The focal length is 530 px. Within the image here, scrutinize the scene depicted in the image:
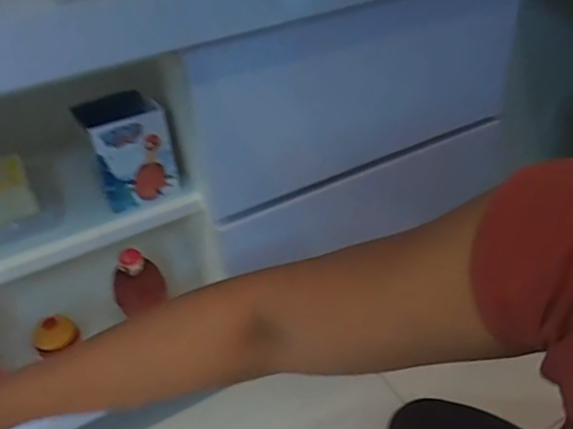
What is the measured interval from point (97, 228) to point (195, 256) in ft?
0.883

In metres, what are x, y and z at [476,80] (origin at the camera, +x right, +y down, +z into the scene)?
(0.360, -0.254, 1.002)

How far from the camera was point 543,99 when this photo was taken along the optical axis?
1151 millimetres

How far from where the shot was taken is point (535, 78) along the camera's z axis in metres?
1.069

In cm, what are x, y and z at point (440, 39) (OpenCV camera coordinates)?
(22.8, -25.9, 78.1)

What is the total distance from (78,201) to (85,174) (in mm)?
43

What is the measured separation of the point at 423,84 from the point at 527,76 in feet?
0.914

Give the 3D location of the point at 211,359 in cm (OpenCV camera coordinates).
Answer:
(-5.1, 9.8, 35.8)

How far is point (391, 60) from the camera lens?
0.809m

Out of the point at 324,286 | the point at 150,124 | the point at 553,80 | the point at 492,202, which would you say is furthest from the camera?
the point at 553,80

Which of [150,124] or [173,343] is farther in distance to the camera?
[150,124]

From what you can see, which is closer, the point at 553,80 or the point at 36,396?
the point at 36,396

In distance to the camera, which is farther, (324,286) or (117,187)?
(117,187)

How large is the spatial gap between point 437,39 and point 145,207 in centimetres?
48.3

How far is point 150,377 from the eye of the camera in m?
0.370

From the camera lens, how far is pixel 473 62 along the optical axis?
92.7 cm

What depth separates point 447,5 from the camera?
670 millimetres

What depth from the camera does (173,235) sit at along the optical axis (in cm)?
88.7

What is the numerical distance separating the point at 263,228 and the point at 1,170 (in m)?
0.349

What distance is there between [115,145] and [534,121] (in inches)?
39.78

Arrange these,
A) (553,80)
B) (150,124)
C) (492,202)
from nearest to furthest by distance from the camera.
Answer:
(492,202) < (150,124) < (553,80)

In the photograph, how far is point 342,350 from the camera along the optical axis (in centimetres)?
32.2

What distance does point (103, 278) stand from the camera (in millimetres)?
905
